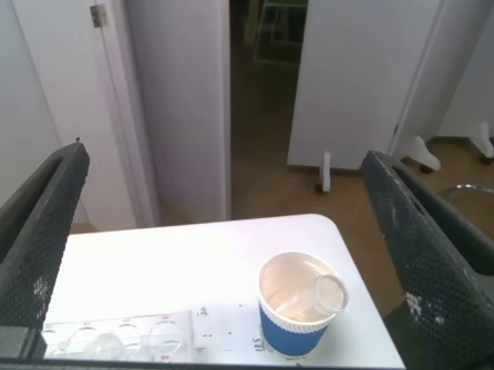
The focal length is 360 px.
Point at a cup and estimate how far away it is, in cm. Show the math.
Pixel: (304, 297)
Endpoints: (264, 338), (323, 260)
Size in pixels = sqrt((323 - 264)^2 + (338 - 260)^2) = 98 px
Real size: about 9.5 cm
Depth = focal length * real size / size in pixels = 360 * 9.5 / 98 = 34.9 cm
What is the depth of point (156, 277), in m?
0.44
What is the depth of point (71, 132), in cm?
111.8
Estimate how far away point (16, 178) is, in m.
1.34
